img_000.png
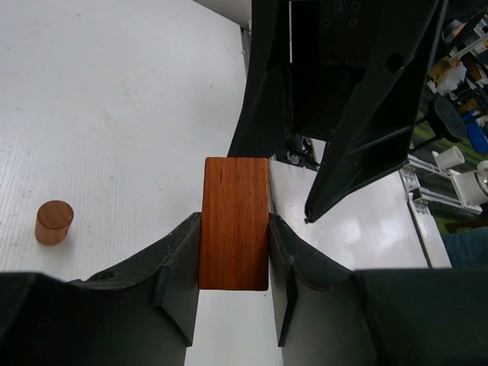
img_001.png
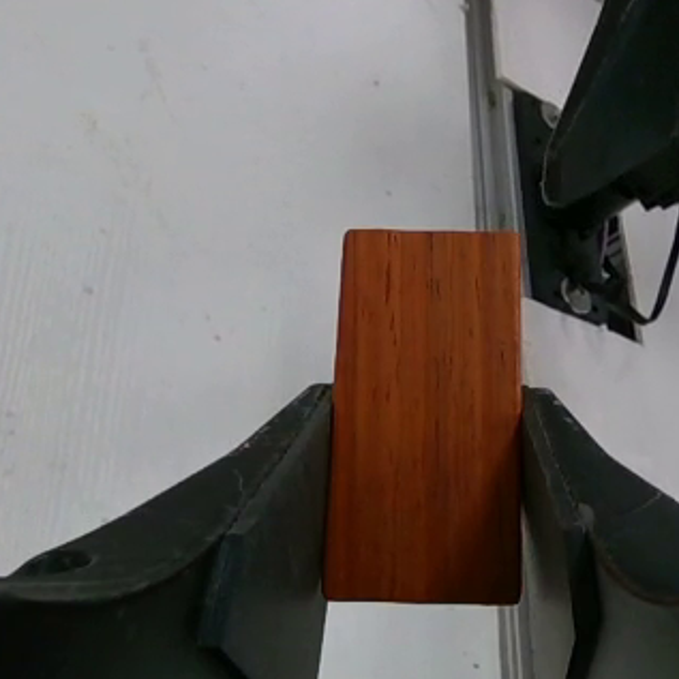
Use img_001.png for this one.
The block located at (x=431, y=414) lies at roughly 5.0 inches from the camera.
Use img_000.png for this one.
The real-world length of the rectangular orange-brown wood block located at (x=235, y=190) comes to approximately 2.3 inches.
